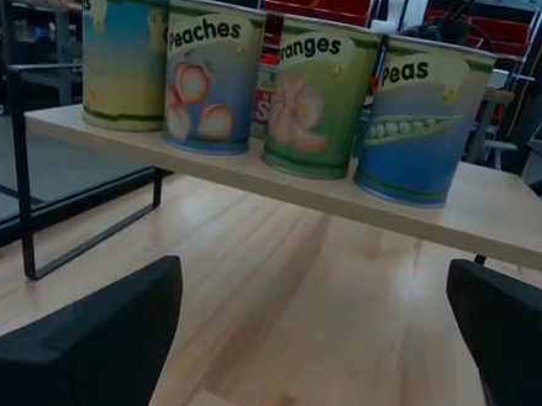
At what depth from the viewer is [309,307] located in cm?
38.1

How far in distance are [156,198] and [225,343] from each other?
0.871 feet

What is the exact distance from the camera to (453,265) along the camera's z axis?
0.104m

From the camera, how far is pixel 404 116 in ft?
0.791

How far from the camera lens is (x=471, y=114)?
239 millimetres

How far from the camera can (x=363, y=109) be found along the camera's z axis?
27.6 centimetres

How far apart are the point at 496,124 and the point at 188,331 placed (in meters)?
3.224

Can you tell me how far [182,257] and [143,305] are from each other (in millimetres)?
356

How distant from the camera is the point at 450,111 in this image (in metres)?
0.232

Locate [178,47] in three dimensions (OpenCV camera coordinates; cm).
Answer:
(-6.0, -10.2, 26.6)

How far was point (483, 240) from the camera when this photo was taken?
230 mm

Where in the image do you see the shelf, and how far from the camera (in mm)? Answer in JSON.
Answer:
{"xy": [483, 214], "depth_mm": 265}

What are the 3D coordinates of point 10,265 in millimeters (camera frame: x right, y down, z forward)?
(-239, 58, 374)

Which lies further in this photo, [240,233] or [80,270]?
[240,233]

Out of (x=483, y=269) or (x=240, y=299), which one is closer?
(x=483, y=269)

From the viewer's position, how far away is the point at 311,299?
1.292 feet

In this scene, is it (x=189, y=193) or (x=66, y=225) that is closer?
(x=66, y=225)

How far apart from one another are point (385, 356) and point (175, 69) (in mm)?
280
